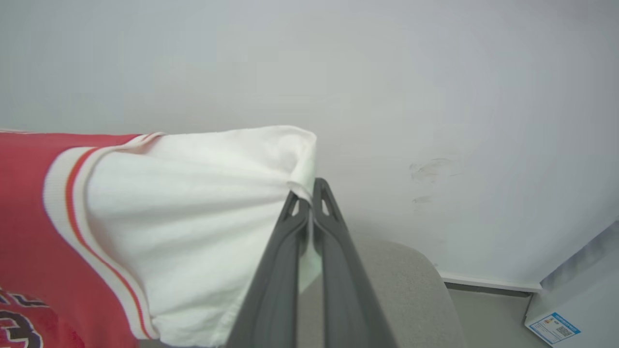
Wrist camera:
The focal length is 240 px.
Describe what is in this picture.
A dark two-fingered gripper pinches the white part of a red and white garment, with a grey rounded surface below and a plain pale wall behind.
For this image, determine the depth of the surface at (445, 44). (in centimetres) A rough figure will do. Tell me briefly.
Somewhere near 39cm.
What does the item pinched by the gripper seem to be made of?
Soft fabric
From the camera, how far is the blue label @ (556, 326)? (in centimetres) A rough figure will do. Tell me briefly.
56cm or so.
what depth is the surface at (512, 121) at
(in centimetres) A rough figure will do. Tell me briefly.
45cm.
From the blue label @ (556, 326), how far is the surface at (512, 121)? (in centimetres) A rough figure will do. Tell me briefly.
Around 56cm.
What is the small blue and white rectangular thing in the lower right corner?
It is a label stuck on a pale surface.
